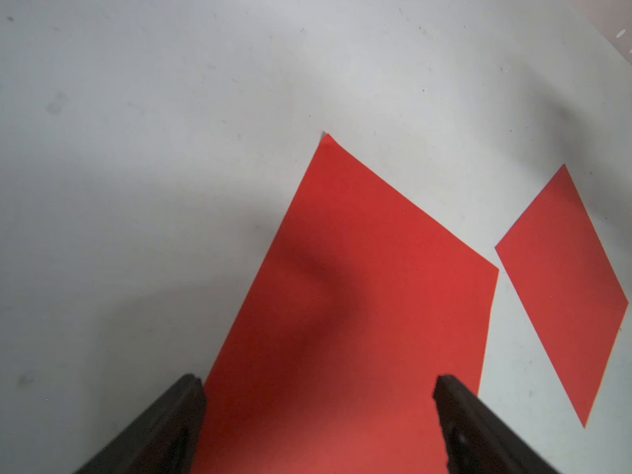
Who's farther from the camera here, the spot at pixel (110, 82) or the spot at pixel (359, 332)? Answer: the spot at pixel (359, 332)
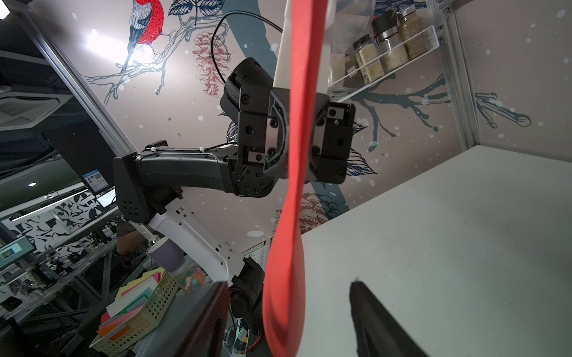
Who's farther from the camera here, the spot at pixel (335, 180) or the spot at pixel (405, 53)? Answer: the spot at pixel (405, 53)
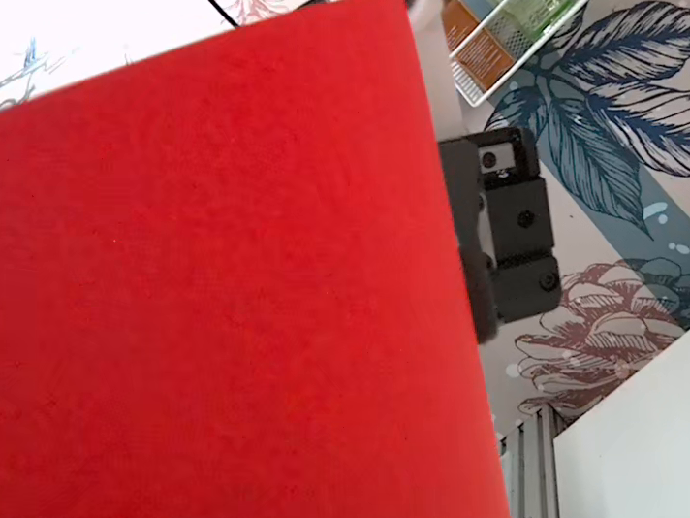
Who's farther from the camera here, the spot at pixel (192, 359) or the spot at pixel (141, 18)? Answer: the spot at pixel (141, 18)
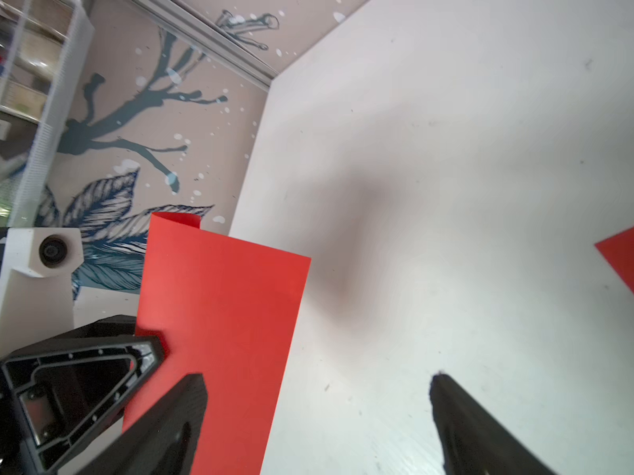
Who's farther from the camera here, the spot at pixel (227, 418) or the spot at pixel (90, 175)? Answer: the spot at pixel (90, 175)
